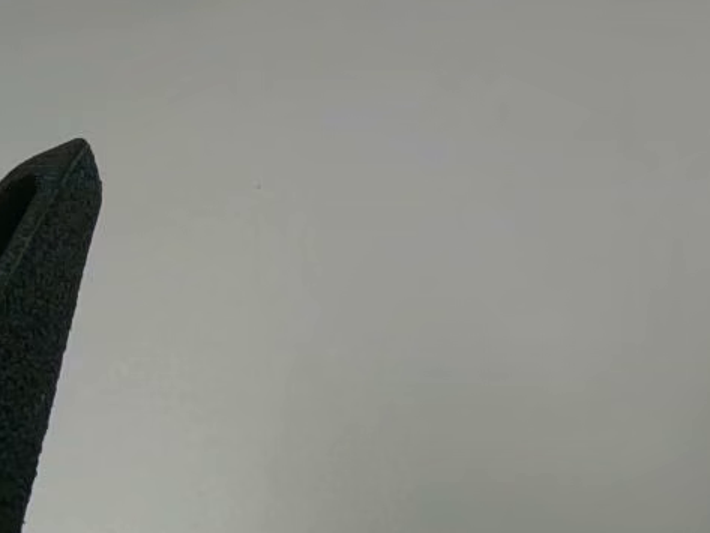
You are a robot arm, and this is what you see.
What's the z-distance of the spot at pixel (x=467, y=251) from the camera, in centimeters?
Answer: Approx. 29.6 cm
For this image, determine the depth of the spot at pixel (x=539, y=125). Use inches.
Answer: Approx. 13.4 in
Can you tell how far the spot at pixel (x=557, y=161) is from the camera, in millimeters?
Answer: Approx. 325 mm
